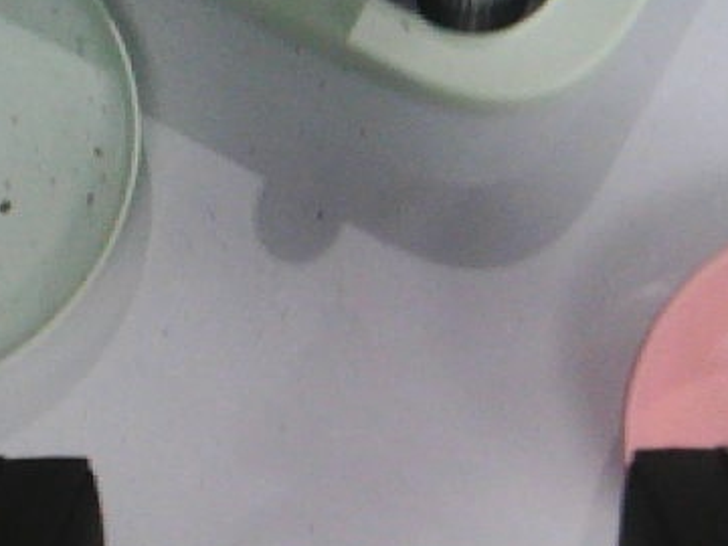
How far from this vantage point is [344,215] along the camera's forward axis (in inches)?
13.48

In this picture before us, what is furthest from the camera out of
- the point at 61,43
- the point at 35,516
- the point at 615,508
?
the point at 61,43

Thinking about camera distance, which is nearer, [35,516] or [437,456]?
[35,516]

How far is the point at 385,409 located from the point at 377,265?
1.91 inches

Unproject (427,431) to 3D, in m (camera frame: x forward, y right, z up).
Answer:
(0.331, 0.021, -0.053)

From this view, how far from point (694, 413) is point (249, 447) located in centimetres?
14.3

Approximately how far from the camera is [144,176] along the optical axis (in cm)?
34.5

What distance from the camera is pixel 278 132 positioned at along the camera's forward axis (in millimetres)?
347

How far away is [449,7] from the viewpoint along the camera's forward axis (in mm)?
287

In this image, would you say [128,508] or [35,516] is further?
[128,508]

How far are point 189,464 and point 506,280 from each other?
0.12m

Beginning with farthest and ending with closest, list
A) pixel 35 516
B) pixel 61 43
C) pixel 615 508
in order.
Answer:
pixel 61 43
pixel 615 508
pixel 35 516

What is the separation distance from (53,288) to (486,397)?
0.490 feet

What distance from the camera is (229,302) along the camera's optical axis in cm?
33.8

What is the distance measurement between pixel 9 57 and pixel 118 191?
0.06m

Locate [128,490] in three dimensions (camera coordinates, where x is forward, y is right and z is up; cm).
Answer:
(33.0, -7.8, -7.2)

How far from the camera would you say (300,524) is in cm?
32.7

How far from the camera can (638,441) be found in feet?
0.93

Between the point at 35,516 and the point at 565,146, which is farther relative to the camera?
the point at 565,146

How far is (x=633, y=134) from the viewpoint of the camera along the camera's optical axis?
13.56 inches

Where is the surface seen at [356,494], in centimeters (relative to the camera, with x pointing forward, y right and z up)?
(32.9, -0.2, -7.3)

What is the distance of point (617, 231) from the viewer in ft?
1.11

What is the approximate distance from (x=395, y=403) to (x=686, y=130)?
136 millimetres
